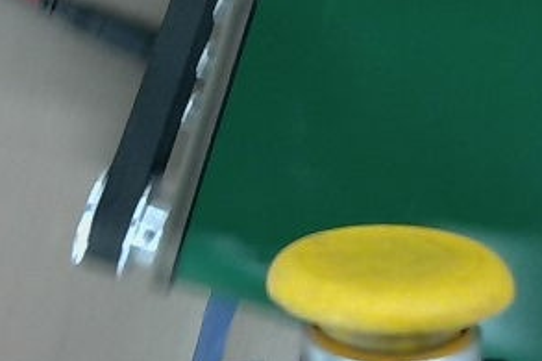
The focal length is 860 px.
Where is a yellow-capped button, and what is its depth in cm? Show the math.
Location: (376, 284)
Edge pixels: (267, 286), (513, 286)
Size in pixels = 513 - 267 = 246 px
True size ≈ 4.0 cm
Distance = focal length * true size / size in pixels = 860 * 4.0 / 246 = 14.0 cm
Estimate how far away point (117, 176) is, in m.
0.228
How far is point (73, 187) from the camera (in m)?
0.298
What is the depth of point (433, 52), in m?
0.217
